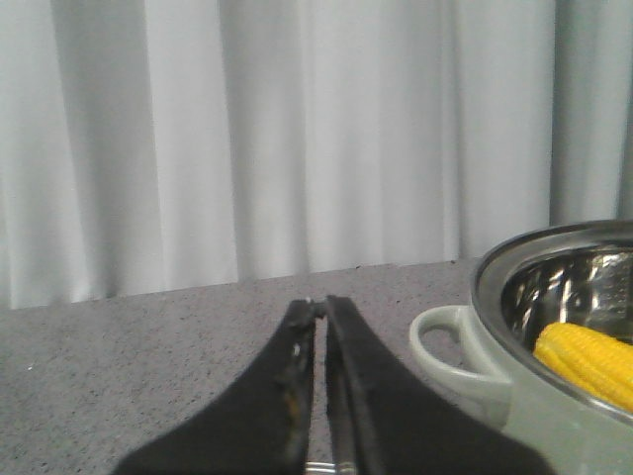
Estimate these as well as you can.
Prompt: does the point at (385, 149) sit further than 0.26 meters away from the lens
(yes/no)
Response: Yes.

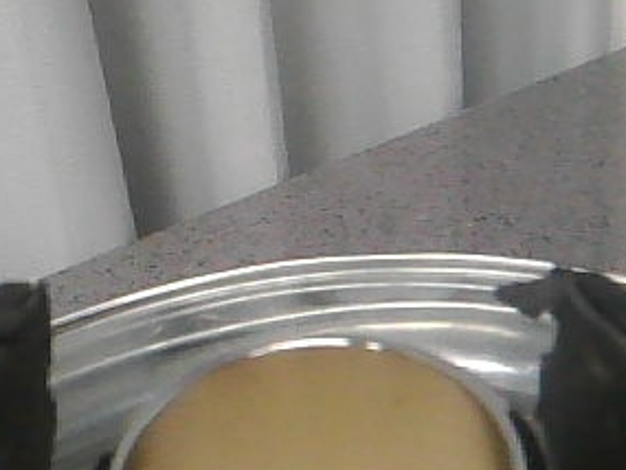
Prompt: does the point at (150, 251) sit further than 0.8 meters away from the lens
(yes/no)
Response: No.

